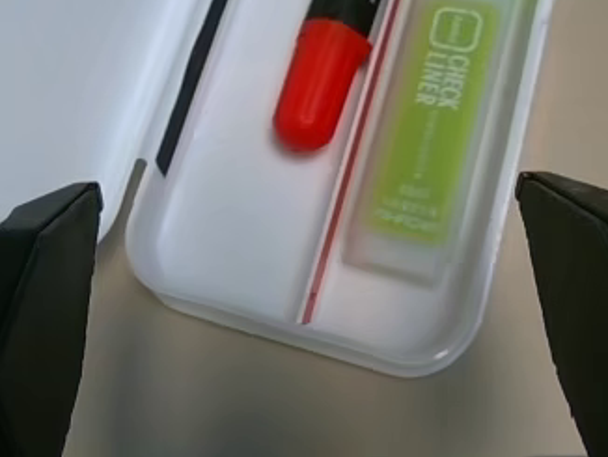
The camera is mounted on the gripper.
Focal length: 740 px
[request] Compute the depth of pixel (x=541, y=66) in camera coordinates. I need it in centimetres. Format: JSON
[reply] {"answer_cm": 19.3}
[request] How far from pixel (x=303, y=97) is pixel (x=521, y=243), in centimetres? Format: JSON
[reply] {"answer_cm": 6.3}
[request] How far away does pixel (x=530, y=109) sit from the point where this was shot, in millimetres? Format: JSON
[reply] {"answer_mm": 190}
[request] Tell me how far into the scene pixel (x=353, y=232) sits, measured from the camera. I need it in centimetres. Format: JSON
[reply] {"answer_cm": 17.9}
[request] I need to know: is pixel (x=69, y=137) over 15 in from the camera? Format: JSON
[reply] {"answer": false}
